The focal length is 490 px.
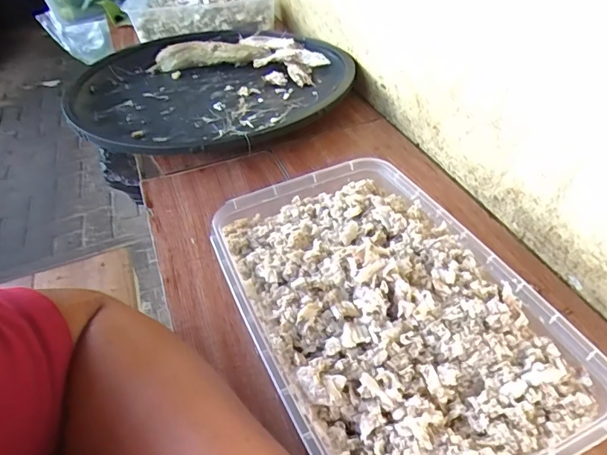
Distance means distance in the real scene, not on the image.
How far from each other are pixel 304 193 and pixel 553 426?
0.234 meters

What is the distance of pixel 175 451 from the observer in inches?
9.61

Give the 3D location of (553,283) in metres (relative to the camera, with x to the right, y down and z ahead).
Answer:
(0.206, 0.046, 0.401)

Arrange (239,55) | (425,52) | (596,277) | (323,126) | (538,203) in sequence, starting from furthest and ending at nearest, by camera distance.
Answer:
(239,55) > (323,126) > (425,52) > (538,203) > (596,277)

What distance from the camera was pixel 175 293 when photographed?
1.393 feet

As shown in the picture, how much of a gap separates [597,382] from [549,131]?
0.202m

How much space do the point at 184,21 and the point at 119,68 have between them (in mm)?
154

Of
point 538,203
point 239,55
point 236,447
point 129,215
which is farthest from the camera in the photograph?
point 129,215

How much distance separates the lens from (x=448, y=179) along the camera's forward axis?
20.29 inches

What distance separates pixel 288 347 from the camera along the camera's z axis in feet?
0.923

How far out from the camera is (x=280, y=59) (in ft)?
2.208

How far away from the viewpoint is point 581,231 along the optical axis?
374 mm

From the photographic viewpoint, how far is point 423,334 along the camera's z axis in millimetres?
282

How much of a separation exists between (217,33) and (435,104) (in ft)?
1.373

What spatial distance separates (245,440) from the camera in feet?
0.809

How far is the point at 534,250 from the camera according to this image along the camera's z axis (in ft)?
1.418

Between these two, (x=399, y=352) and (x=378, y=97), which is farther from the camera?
(x=378, y=97)

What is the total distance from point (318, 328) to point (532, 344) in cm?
12.2

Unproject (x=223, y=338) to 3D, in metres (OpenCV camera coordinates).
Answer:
(-0.063, 0.087, 0.383)

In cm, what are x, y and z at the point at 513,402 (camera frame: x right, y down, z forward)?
(10.8, 9.0, 25.1)

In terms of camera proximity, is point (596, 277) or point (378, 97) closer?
point (596, 277)

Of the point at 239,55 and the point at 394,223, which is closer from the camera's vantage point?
the point at 394,223

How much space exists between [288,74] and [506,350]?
504 mm
